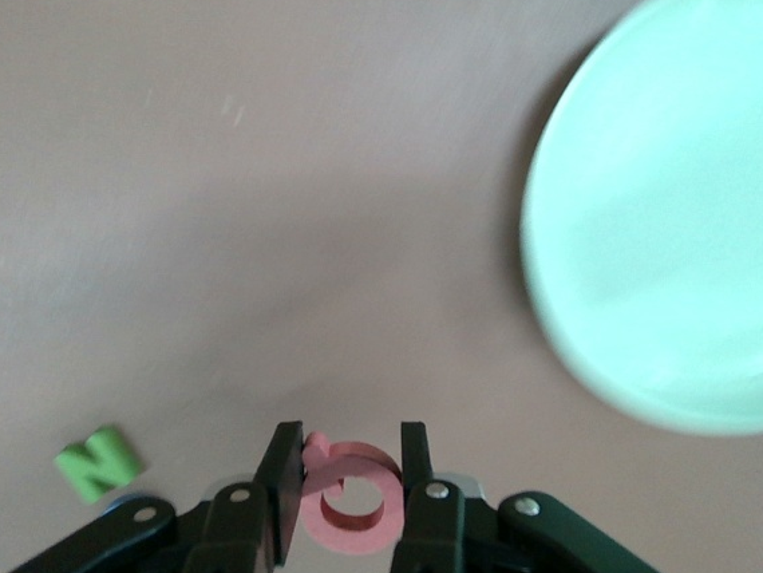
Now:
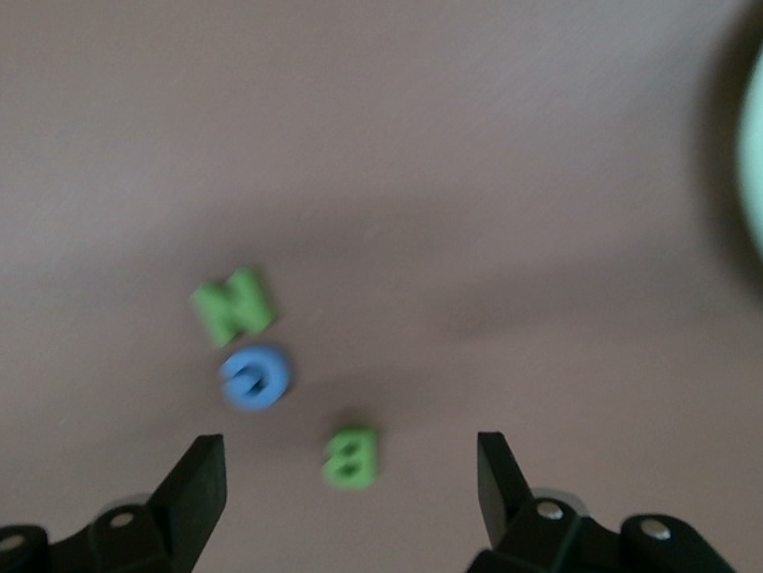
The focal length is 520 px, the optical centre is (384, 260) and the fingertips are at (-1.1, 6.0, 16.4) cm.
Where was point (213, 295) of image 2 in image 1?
[76, 457]
